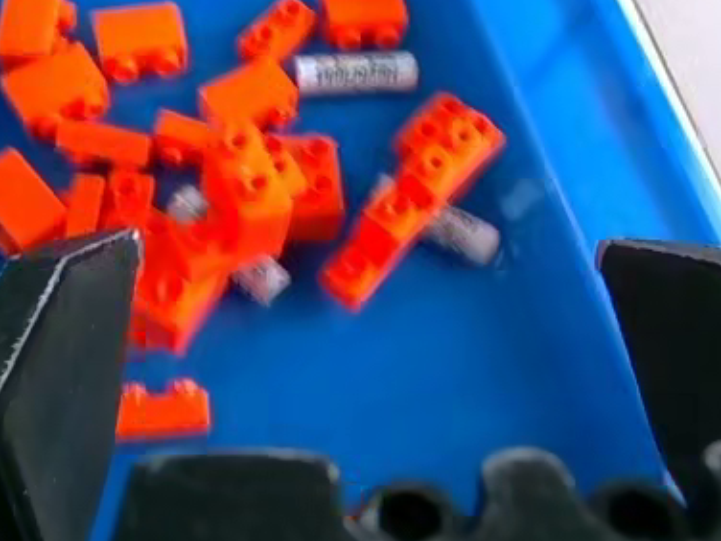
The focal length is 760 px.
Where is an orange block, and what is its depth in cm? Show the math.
Position in the image: (140, 39)
Opposite edges: (98, 48), (185, 35)
Apparent size = sqrt((185 - 98)^2 + (48 - 35)^2) = 88 px
Real size ≈ 3.0 cm
Distance = focal length * real size / apparent size = 760 * 3.0 / 88 = 25.9 cm
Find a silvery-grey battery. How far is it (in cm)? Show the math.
Position in the image: (374, 71)
Opposite edges: (296, 76), (417, 70)
Apparent size = sqrt((417 - 296)^2 + (76 - 70)^2) = 121 px
Real size ≈ 4.4 cm
Distance = focal length * real size / apparent size = 760 * 4.4 / 121 = 27.6 cm
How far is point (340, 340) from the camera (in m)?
0.241
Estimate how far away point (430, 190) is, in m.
0.241
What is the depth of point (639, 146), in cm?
23.0
